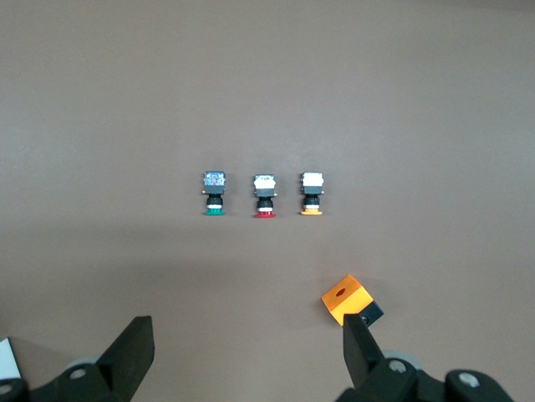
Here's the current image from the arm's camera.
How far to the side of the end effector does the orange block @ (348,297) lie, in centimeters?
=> Right 14.8 centimeters
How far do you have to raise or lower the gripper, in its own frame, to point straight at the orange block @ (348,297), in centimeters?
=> Down 14.6 centimeters
